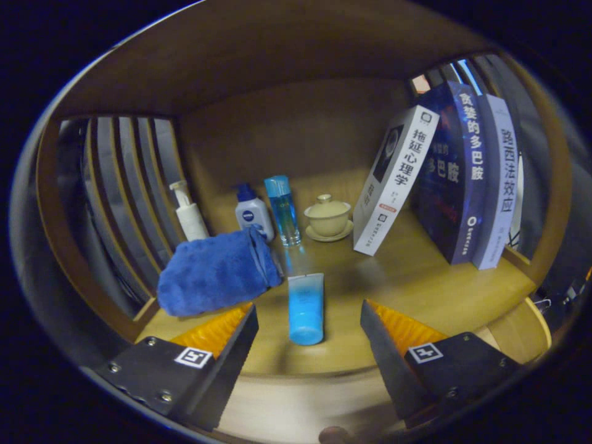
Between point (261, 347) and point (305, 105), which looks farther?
point (305, 105)

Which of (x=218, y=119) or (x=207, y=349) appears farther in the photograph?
(x=218, y=119)

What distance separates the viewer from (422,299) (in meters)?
0.174

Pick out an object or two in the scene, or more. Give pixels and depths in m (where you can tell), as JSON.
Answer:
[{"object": "pale book", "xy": [504, 172]}, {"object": "small bottle", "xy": [251, 216], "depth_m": 0.372}, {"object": "white book", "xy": [404, 172], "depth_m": 0.216}, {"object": "dark blue book", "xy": [468, 154], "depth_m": 0.142}]

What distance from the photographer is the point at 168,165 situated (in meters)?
0.345

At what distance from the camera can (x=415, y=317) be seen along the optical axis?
15.4 cm

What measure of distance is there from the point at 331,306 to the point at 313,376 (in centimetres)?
9.7

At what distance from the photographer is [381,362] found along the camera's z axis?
7.8 centimetres

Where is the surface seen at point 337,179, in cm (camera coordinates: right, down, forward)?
(8.4, -10.2, 40.7)

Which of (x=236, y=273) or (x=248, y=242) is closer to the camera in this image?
(x=236, y=273)

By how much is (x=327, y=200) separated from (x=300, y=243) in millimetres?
101

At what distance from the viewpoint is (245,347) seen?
0.100 m

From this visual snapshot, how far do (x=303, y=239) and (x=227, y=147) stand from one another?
0.269 m

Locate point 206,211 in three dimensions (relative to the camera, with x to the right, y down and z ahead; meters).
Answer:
(-0.208, -0.029, 0.440)

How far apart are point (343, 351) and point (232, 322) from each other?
0.346 feet

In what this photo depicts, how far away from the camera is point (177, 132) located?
1.164 feet

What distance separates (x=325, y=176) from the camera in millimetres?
404

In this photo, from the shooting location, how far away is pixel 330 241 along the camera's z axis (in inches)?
13.95
